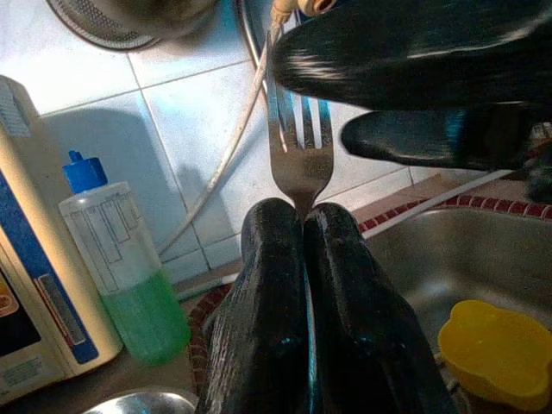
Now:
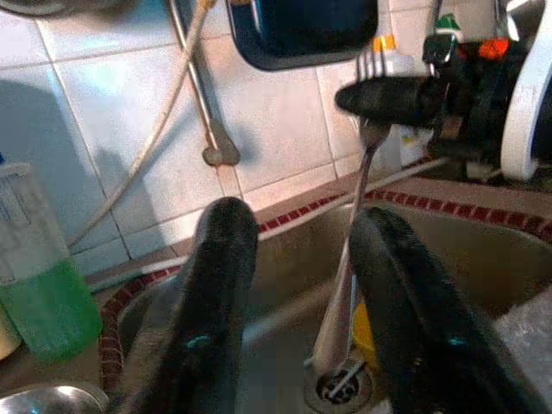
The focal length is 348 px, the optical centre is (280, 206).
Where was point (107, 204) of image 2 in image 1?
[188, 217]
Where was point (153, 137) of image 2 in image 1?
[229, 152]
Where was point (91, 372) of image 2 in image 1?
[184, 378]
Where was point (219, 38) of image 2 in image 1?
hidden
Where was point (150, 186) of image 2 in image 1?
[227, 199]
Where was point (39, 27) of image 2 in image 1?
[130, 59]
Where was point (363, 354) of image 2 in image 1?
[453, 373]
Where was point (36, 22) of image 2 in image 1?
[128, 55]
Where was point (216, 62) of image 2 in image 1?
hidden
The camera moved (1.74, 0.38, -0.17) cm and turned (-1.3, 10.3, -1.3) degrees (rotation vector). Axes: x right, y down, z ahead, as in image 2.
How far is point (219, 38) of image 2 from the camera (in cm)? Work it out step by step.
Match in image 1: hidden, so can't triangulate
Estimated depth: about 50.7 cm
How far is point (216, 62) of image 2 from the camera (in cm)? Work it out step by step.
Match in image 1: hidden, so can't triangulate
Estimated depth: about 51.0 cm
